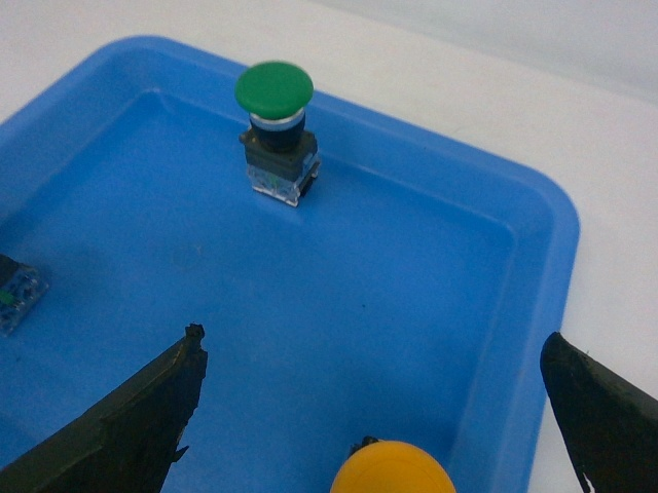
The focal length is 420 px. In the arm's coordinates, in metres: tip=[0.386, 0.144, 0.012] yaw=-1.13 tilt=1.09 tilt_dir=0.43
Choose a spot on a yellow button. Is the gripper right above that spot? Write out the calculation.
Yellow button: pixel (393, 467)
Where the gripper would land: (350, 429)
Error right in the image ≈ 0.008 m
Error up in the image ≈ -0.023 m
Image right, in the arm's axes = (cos(yaw), sin(yaw)) = (cos(-1.13), sin(-1.13)) = (0.427, -0.904)
Image up, in the arm's axes = (-sin(yaw), cos(yaw)) = (0.904, 0.427)
Move = error right × image right + error up × image up = 0.008 × (0.427, -0.904) + (-0.023) × (0.904, 0.427) = (-0.017, -0.017) m
New position = tip + move = (0.386, 0.144) + (-0.017, -0.017) = (0.369, 0.127) m
Length of the move = √((-0.017)² + (-0.017)²) = 0.024 m
Lined up (within 0.02 m)? 0.024 ≥ 0.02, so no
